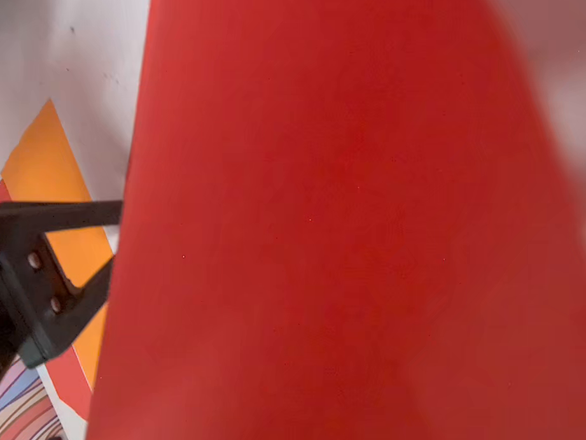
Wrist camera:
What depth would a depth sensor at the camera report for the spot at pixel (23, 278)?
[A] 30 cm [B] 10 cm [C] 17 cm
[C] 17 cm

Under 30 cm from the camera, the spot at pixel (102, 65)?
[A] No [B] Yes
[B] Yes

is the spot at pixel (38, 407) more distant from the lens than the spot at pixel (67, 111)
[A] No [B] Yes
[B] Yes

